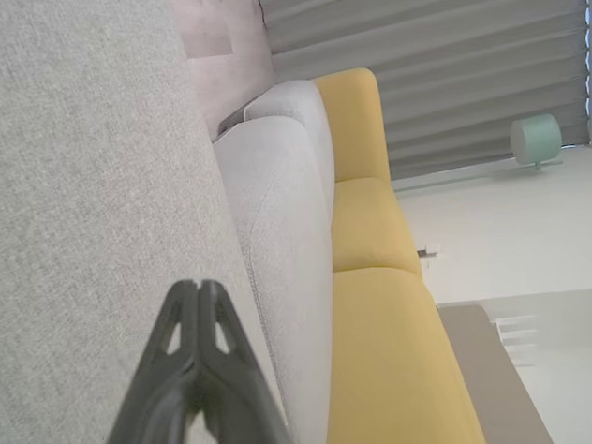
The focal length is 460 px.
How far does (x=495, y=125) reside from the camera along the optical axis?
3.785m

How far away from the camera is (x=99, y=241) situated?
0.581 feet

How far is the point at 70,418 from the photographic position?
142 mm

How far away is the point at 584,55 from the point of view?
3.591 meters

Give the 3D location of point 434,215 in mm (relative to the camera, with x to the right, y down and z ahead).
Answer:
(822, -29, 3055)

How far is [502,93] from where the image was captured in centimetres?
370.0

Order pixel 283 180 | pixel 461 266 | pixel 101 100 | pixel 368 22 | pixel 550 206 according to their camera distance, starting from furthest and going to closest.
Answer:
pixel 368 22
pixel 550 206
pixel 461 266
pixel 283 180
pixel 101 100

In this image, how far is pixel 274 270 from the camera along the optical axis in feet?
2.259

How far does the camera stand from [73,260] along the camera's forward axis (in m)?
0.159

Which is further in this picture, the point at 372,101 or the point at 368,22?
the point at 368,22

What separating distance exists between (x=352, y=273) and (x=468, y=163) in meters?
2.444

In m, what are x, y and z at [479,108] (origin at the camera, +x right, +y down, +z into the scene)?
(1.299, -0.820, 3.744)

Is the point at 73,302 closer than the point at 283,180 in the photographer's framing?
Yes

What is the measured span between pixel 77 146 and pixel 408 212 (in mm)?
3131

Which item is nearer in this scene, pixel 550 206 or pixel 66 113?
pixel 66 113

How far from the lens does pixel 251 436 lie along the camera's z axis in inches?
2.53

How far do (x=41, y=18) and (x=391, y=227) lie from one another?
205.3 cm

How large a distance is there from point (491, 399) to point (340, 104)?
6.202ft

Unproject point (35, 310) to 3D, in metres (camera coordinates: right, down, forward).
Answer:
(-0.085, 0.029, 0.135)

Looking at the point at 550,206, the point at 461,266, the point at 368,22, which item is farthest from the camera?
the point at 368,22

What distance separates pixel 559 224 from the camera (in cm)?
263.7

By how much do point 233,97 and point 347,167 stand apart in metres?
1.043

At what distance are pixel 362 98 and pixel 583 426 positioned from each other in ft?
6.403
